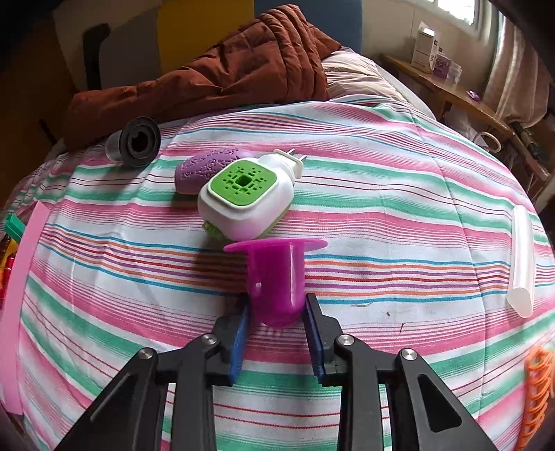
| point [435, 272] farther than the wide flange near [275, 277] by | 1.1 in. |
| farther from viewpoint point [245, 148] vs point [240, 181] | Point [245, 148]. |
| point [325, 352] depth value | 2.9 in. |
| measured depth of point [429, 206] | 6.4 in. |
| point [330, 359] range from camera | 2.8 in. |
